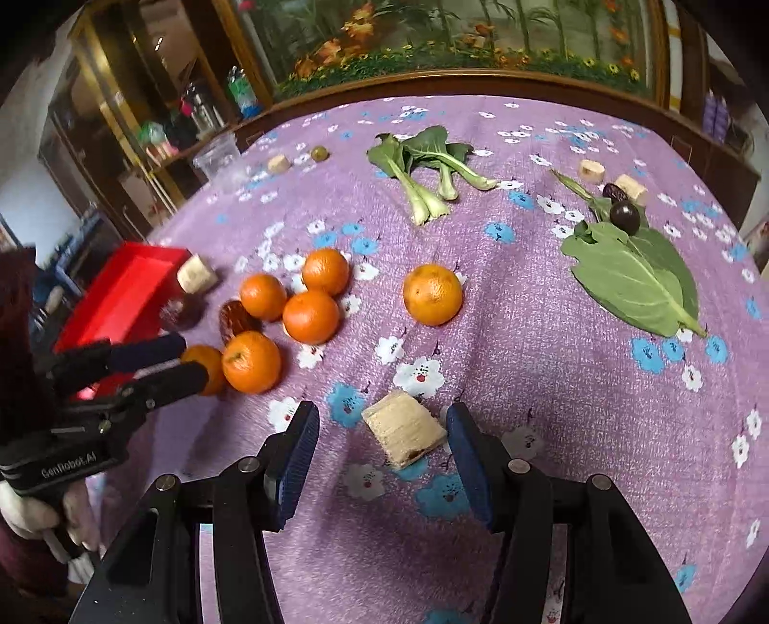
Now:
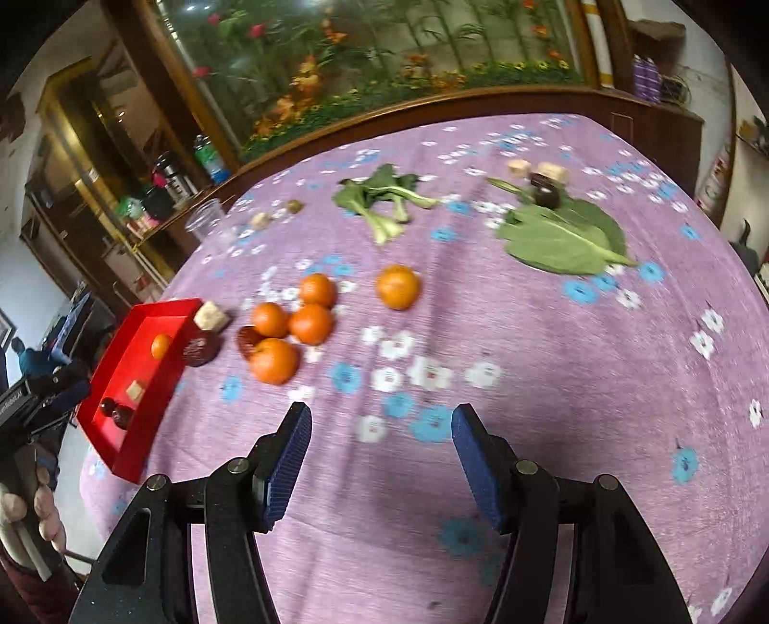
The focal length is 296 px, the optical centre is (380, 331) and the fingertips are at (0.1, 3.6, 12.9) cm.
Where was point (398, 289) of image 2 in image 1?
[433, 303]
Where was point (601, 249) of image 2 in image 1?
[677, 305]
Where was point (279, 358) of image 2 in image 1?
[260, 362]
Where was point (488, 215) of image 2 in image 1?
[555, 220]
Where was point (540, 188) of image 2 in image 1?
[621, 206]
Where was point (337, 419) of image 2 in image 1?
[328, 461]
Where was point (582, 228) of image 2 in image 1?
[659, 271]
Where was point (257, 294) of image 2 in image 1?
[255, 254]
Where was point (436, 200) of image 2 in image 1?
[493, 182]
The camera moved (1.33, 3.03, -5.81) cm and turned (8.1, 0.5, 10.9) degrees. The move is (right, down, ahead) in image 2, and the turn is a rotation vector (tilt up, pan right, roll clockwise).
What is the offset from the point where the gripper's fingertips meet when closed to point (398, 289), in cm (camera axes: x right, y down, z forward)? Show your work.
Same point in image 1: (433, 303)
Lens distortion: small
Without the rotation = (433, 303) rotated by (-8.1, -0.5, -10.9) degrees = (428, 335)
Parallax in y = 335 - 289 = 46 px
Pixels from centre = 335 - 331 = 4 px
Depth = (focal length · move down - pixels from centre · move ahead) / parallax = (296 · 3.03 - 4 · (-5.81)) / 46 = (896.88 - (-23.24)) / 46 = 920.12 / 46 = 20.0 cm
Right of the camera = (x - centre x) · depth / focal length = (398 - 380) · 20.0 / 296 = 1.2 cm
Down from the camera = (y - centre y) · depth / focal length = (289 - 331) · 20.0 / 296 = -2.8 cm
Offset = (right, down, depth) - fingertips = (1.2, -2.8, 20.0) - (0.1, 3.6, 12.9) = (1.1, -6.4, 7.1) cm
If I closed now, would that point be between the fingertips? no
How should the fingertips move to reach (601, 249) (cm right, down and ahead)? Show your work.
Same point in image 1: (677, 305)
Lens distortion: too large to triangulate
Depth by eye ≈ 18.5 cm
Right of the camera ≈ 18.2 cm
Down from the camera ≈ -6.7 cm
Offset = (right, down, depth) - fingertips = (18.2, -6.7, 18.5) - (0.1, 3.6, 12.9) = (18.1, -10.3, 5.6) cm
If I closed now, would that point be between the fingertips? no
